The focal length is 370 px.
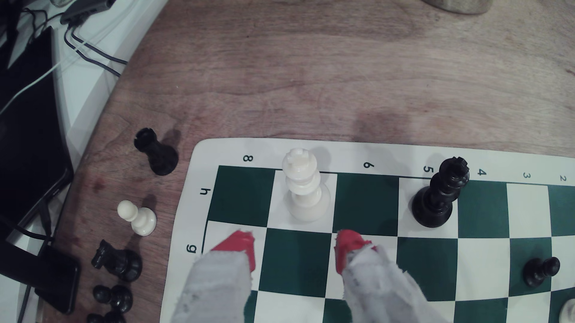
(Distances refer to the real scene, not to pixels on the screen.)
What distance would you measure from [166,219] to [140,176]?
0.041 meters

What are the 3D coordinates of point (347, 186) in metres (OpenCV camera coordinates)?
(0.026, 0.010, 0.216)

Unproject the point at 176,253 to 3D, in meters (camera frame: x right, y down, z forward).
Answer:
(-0.076, 0.051, 0.208)

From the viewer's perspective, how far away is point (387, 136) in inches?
9.02

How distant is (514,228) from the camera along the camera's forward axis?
191 mm

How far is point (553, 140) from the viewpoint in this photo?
0.213 meters

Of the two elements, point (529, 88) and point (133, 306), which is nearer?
point (133, 306)

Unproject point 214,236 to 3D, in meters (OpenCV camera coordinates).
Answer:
(-0.052, 0.040, 0.211)

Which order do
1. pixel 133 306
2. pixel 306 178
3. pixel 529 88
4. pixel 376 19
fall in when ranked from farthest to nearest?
pixel 376 19 > pixel 529 88 > pixel 133 306 > pixel 306 178

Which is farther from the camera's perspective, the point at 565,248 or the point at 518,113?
the point at 518,113

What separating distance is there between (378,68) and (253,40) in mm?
101

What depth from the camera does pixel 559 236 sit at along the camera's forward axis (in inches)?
7.22

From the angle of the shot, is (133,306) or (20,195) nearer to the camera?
(133,306)

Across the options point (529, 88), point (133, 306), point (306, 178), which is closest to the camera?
point (306, 178)

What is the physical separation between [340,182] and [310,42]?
4.69 inches

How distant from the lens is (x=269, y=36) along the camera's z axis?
0.914ft

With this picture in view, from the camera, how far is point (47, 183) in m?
0.238

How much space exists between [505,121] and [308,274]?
171 mm

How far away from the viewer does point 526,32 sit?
26.3cm

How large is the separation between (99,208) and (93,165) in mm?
39

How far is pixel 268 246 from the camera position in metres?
0.205

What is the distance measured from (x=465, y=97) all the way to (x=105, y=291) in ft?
0.883

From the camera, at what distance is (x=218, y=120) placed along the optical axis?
24.7 cm
